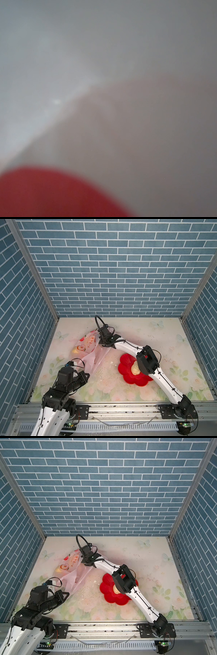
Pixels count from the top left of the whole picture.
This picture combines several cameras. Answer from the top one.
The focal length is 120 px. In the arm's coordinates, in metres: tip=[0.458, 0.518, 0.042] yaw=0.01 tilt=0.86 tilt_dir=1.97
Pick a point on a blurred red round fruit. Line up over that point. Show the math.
Blurred red round fruit: at (51, 193)
Spot straight below the gripper: (118, 179)
Gap right in the image: about -0.078 m
Gap up in the image: about -0.018 m
Image right, in the arm's axes = (cos(yaw), sin(yaw)) = (cos(0.01), sin(0.01)) = (1.000, 0.010)
Image up, in the arm's axes = (-sin(yaw), cos(yaw)) = (-0.010, 1.000)
Move = gap right * image right + gap up * image up = -0.078 * (1.000, 0.010) + (-0.018) * (-0.010, 1.000) = (-0.078, -0.019) m
Target = tip + move = (0.458, 0.518) + (-0.078, -0.019) = (0.380, 0.499) m
Length of the move = sqrt((-0.078)^2 + (-0.019)^2) = 0.080 m
Lined up before moving (within 0.02 m)? 0.080 >= 0.02, so no
